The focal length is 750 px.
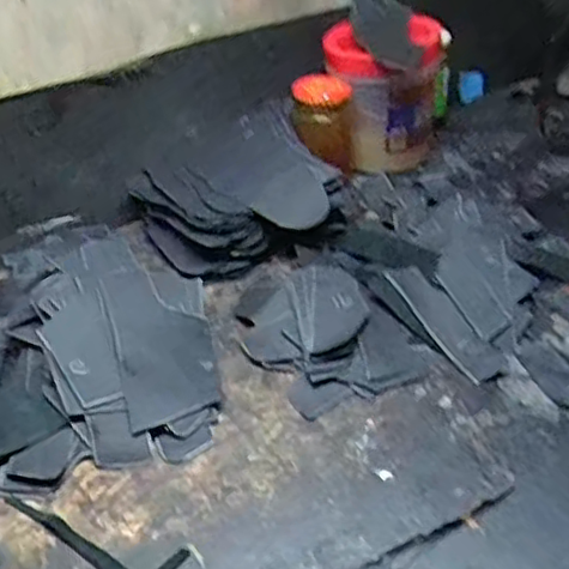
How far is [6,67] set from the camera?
2.322 feet

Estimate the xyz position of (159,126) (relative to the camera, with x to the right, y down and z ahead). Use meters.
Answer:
(-0.133, -0.169, 0.796)

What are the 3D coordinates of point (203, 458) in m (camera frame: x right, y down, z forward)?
(-0.057, 0.122, 0.525)

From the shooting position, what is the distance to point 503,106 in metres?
0.954

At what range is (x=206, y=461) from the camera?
1.716 feet

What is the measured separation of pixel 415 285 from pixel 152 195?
280 mm

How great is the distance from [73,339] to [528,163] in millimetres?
521

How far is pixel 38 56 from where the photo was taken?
0.716m

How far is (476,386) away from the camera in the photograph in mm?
569

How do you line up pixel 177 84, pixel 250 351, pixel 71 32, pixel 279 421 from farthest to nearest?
pixel 177 84
pixel 71 32
pixel 250 351
pixel 279 421

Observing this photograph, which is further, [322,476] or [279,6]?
[279,6]

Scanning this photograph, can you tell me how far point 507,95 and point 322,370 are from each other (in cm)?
56.2

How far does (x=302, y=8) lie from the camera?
816mm

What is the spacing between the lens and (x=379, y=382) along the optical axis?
569 millimetres

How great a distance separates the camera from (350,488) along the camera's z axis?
49.7 centimetres

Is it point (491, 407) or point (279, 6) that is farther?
point (279, 6)

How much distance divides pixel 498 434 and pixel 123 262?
319 millimetres

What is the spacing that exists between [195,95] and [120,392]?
0.392 meters

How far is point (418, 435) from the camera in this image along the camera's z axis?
0.531 meters

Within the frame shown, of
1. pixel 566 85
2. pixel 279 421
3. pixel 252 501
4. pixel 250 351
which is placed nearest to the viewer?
pixel 252 501

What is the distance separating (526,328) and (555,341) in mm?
24

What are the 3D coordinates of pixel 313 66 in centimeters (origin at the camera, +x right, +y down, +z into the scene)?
(3.0, -23.1, 79.7)
